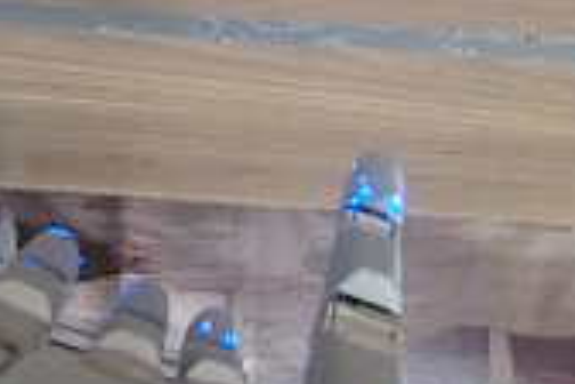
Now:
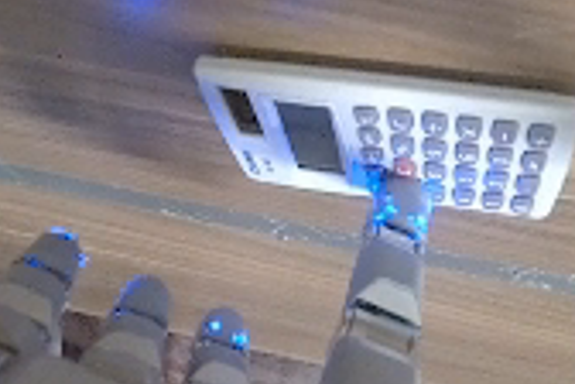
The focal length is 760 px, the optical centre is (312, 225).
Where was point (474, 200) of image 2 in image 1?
out of view
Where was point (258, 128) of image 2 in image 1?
out of view
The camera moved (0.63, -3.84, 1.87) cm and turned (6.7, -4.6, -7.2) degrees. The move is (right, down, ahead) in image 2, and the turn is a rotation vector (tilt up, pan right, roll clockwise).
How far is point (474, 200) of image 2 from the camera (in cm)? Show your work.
Same point in image 1: out of view, so can't triangulate
Depth by eye ≈ 19.6 cm
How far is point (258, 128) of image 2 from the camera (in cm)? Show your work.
Same point in image 1: out of view, so can't triangulate
Depth by eye ≈ 18.8 cm
